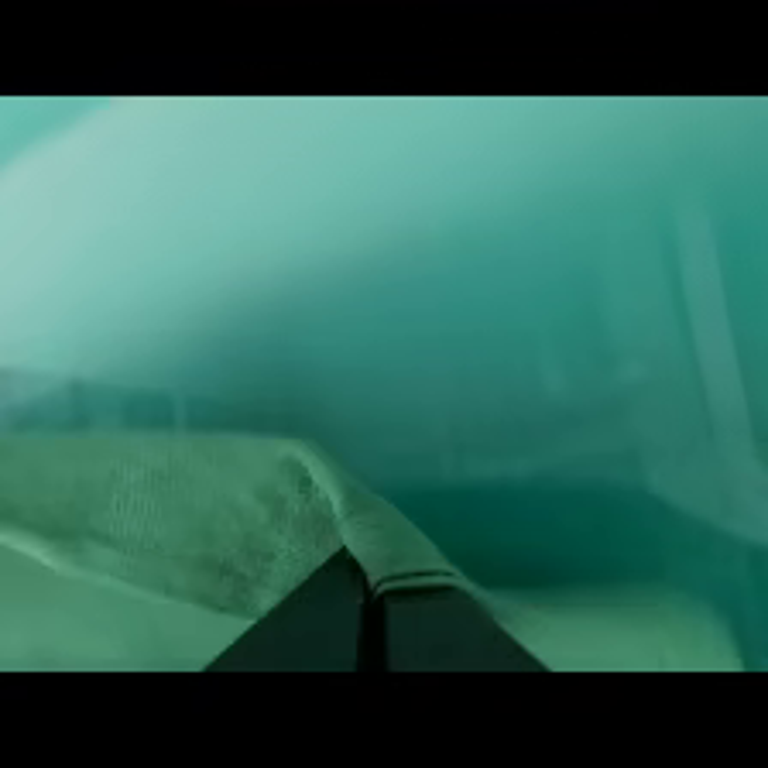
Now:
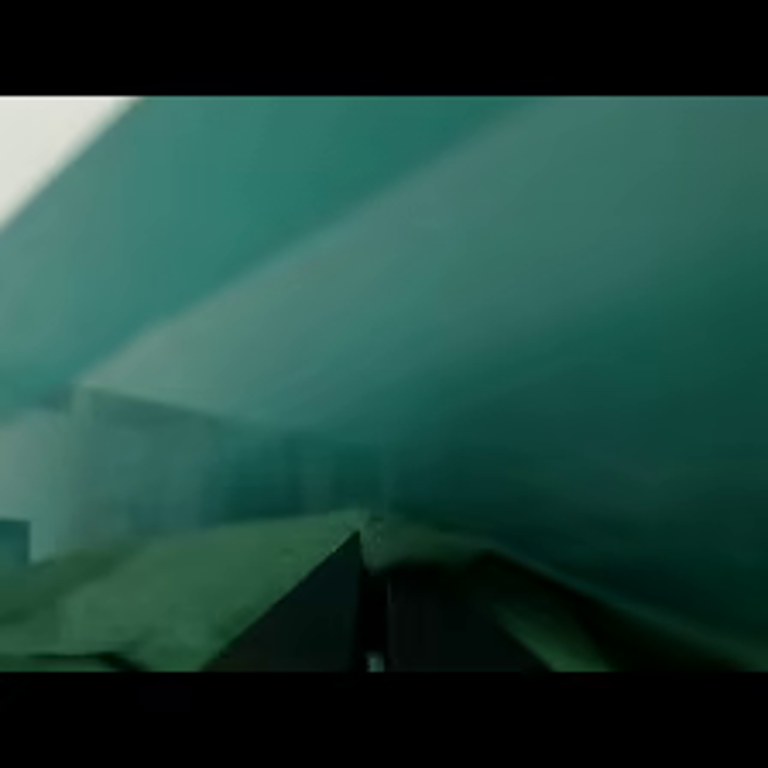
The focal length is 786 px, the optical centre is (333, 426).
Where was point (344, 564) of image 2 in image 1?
on the gripper
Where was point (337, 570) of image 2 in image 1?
on the gripper
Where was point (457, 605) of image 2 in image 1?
on the gripper
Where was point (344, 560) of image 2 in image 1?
on the gripper
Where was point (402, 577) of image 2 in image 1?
on the gripper
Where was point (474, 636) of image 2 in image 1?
on the gripper
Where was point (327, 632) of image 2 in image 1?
on the gripper
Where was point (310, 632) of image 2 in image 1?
on the gripper
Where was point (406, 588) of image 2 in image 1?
on the gripper
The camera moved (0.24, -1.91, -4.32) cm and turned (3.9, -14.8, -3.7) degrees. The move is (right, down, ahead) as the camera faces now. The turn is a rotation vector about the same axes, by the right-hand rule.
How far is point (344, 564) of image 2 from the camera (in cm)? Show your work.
Same point in image 1: it moves with the camera, so can't triangulate
Estimated depth ~ 17.3 cm
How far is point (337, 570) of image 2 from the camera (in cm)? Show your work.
Same point in image 1: it moves with the camera, so can't triangulate
Estimated depth ~ 16.9 cm
